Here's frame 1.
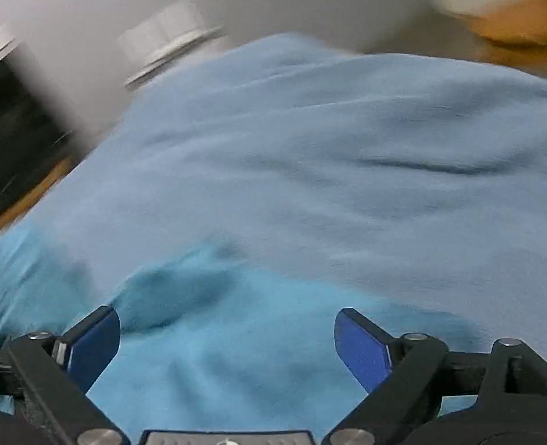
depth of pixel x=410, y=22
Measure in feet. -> 7.8 ft
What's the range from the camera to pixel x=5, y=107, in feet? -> 5.1 ft
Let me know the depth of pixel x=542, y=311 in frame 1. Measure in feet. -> 0.7 ft
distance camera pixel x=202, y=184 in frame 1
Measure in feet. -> 1.8 ft
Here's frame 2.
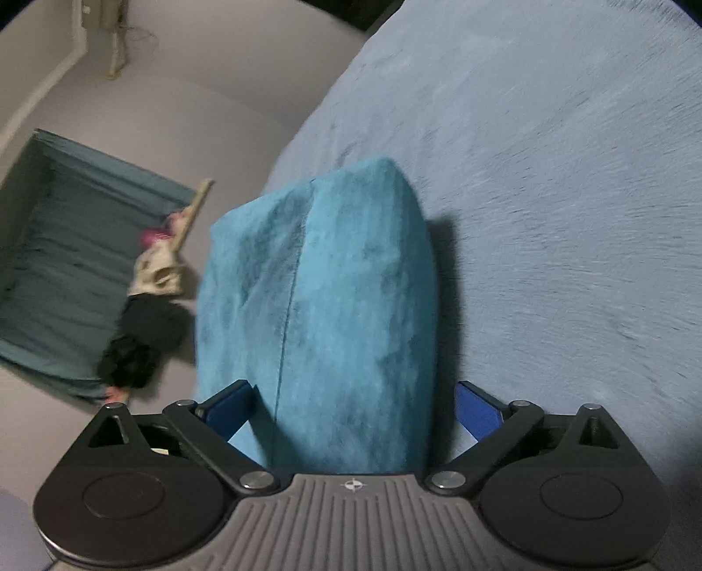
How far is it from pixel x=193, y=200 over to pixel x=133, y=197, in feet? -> 1.5 ft
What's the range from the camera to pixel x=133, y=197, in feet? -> 6.1 ft
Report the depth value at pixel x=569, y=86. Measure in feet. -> 0.5 ft
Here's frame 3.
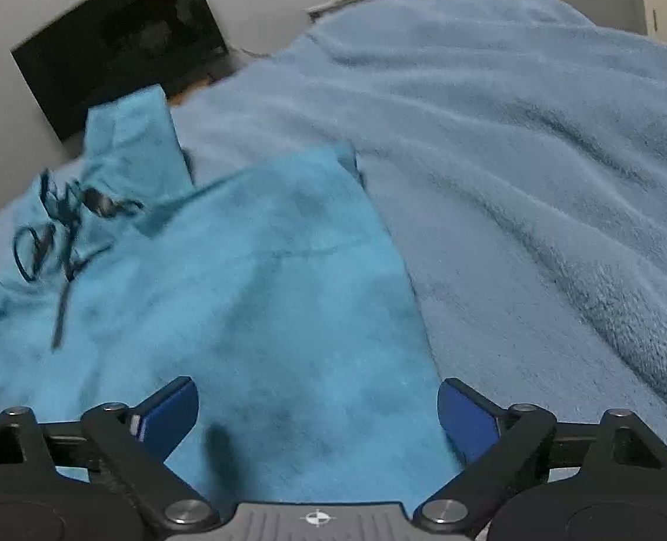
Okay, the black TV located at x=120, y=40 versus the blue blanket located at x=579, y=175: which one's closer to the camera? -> The blue blanket
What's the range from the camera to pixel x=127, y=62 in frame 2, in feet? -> 5.5 ft
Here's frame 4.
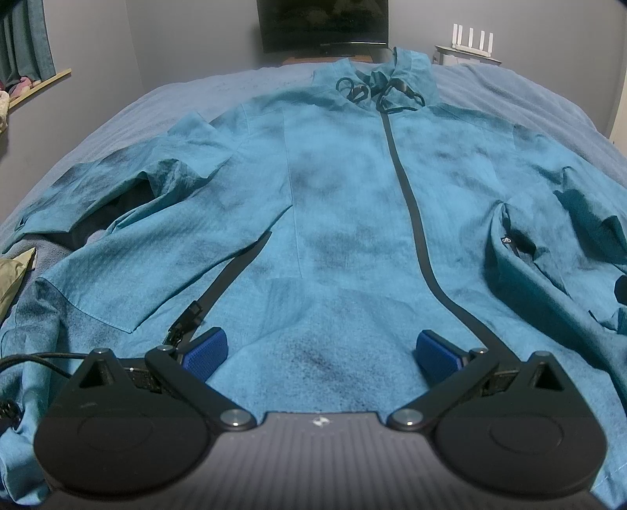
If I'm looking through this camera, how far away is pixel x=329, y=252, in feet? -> 1.0 ft
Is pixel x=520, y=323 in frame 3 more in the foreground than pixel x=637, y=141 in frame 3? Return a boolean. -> True
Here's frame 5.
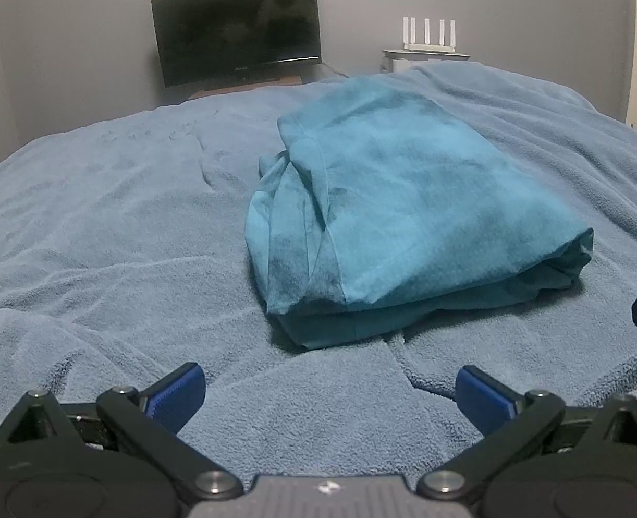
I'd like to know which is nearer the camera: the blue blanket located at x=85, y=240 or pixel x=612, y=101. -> The blue blanket located at x=85, y=240
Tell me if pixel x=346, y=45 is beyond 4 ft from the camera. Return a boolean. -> True
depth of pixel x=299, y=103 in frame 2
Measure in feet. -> 7.2 ft
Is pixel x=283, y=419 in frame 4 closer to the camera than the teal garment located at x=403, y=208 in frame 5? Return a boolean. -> True
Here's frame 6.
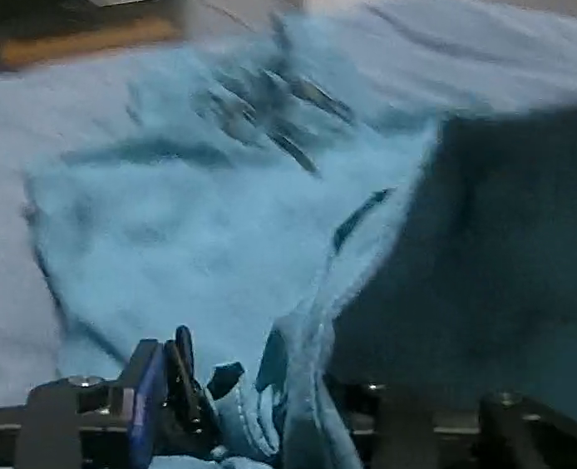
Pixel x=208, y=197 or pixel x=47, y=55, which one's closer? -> Pixel x=208, y=197
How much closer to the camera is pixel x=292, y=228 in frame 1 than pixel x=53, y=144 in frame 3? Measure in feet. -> 4.4 ft
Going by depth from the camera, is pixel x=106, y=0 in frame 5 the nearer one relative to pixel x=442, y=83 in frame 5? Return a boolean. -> False
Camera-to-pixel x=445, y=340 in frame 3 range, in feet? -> 0.6 ft
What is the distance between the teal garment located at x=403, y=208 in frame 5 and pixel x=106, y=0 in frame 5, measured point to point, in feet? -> 7.6 ft
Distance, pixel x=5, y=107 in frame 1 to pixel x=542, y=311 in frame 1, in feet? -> 6.3 ft
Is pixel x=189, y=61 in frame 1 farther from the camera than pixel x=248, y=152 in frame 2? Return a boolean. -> False
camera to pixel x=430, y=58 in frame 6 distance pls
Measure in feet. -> 3.4 ft
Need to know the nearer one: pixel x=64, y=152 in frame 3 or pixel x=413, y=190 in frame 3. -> Pixel x=413, y=190 in frame 3
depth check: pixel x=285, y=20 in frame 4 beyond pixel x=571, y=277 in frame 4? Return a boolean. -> True
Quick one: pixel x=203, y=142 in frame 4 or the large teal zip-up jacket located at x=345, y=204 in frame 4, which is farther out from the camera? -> Pixel x=203, y=142 in frame 4
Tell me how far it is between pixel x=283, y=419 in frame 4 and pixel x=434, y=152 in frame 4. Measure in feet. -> 1.6 ft
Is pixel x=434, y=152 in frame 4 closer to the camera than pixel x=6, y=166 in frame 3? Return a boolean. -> True
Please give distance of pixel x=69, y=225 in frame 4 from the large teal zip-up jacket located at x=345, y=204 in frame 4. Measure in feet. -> 1.3 ft
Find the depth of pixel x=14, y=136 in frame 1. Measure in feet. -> 5.3 ft
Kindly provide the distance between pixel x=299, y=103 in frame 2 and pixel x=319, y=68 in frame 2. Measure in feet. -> 1.3 ft
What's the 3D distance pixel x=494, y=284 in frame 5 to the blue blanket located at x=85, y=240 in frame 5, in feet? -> 1.5 ft
